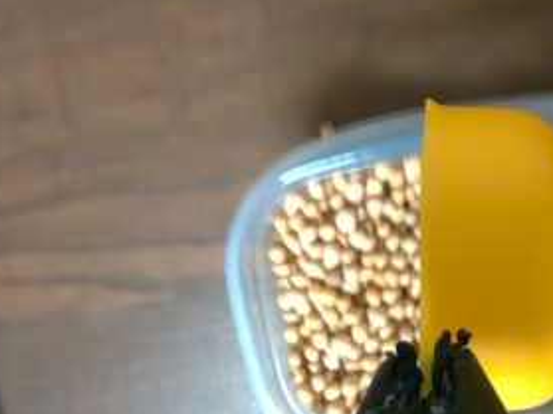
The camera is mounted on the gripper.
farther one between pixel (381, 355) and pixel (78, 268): Pixel (78, 268)
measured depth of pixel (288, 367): 23.7 centimeters
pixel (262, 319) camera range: 23.1 centimeters
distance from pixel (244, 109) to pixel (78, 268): 10.8 centimeters
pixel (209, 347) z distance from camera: 31.2 centimeters
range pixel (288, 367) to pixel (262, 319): 2.1 centimeters
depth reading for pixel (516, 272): 10.4 centimeters
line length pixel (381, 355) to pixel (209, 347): 10.3 centimeters
